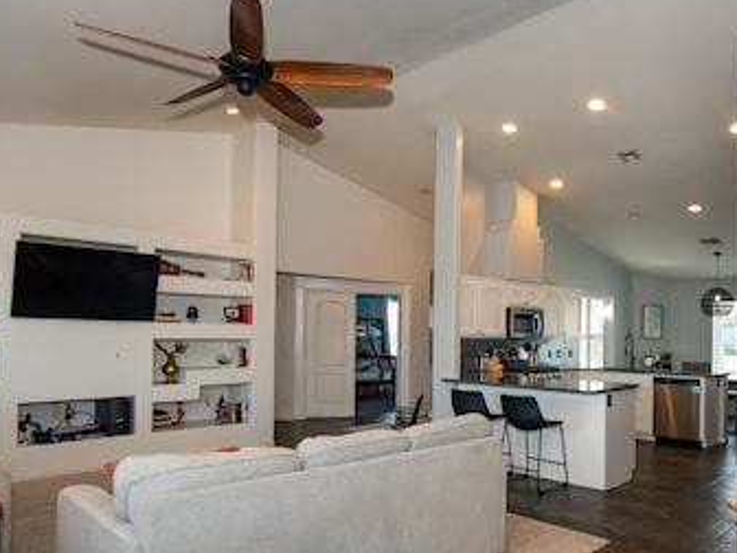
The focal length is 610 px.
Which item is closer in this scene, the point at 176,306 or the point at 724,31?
the point at 724,31

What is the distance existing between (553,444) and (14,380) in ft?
16.0

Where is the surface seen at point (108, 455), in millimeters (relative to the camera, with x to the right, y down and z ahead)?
(-2547, 1781, 5957)

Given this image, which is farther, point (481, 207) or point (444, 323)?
point (481, 207)

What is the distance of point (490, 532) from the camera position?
331 cm

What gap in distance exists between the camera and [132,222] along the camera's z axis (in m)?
6.63

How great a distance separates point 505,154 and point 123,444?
5022mm

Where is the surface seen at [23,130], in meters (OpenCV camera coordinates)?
(-3.26, -1.35, 6.10)

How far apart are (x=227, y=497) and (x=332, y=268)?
6147 mm

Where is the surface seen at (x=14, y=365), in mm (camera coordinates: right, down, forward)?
(-3123, 812, 5481)

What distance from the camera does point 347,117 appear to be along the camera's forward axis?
668cm

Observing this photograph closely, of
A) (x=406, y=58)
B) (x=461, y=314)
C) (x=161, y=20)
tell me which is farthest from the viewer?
(x=461, y=314)

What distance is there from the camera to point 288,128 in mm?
7003

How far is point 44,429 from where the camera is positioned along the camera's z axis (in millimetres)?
5830

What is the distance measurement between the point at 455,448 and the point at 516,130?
397 centimetres

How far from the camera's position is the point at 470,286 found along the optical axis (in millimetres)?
6770

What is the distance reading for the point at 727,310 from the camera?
8673 mm

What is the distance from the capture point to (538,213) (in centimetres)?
852

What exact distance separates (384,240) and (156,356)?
3828mm

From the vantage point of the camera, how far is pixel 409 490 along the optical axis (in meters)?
2.89

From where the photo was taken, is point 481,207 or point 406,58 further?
point 481,207

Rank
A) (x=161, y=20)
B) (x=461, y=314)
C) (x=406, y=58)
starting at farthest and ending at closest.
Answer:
(x=461, y=314) → (x=406, y=58) → (x=161, y=20)

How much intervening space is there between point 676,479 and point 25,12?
6199mm
